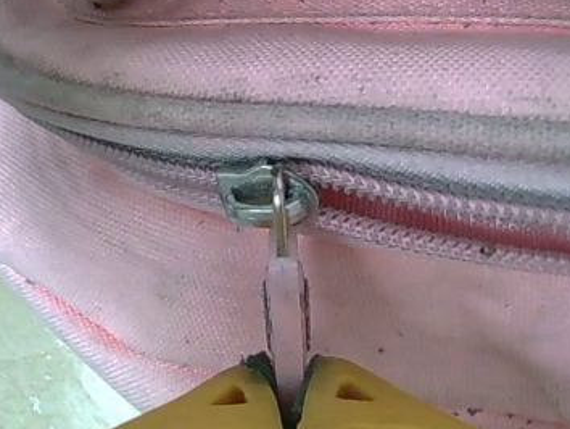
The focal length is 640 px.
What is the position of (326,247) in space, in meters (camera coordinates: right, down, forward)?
(0.006, 0.005, 0.094)

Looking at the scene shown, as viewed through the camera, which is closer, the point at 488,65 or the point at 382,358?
the point at 488,65

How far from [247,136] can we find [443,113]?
0.083 feet

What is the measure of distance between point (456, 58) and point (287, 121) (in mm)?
23

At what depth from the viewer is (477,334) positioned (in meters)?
0.097

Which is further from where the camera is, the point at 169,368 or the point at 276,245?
the point at 169,368

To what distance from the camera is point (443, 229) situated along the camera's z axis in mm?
86

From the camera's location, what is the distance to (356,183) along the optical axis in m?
0.084

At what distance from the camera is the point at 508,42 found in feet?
0.262

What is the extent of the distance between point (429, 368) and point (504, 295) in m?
0.018

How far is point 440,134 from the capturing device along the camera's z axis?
0.254 feet

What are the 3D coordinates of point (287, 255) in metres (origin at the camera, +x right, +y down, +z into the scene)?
(0.000, 0.005, 0.084)

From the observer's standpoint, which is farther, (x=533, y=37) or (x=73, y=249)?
(x=73, y=249)

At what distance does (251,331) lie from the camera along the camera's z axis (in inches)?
3.99

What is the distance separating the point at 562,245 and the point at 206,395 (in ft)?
0.165

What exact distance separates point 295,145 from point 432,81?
0.019 metres

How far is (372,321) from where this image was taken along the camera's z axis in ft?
0.328

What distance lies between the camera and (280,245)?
3.31 inches

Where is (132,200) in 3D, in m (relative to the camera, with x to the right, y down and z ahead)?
(-0.025, -0.002, 0.103)

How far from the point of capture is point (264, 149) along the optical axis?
0.084 meters

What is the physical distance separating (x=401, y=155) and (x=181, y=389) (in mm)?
58
